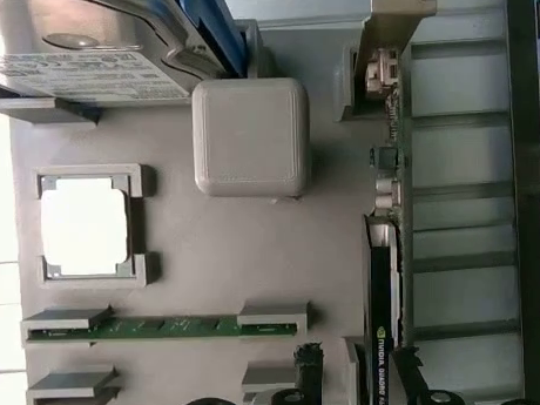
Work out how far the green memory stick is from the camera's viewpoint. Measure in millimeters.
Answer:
241 mm or so.
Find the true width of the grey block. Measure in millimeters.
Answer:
Probably around 29 mm.
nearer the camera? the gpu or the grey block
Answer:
It's the grey block.
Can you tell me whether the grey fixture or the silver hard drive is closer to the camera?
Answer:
Should be the silver hard drive.
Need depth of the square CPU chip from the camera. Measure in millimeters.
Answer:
Roughly 237 mm.
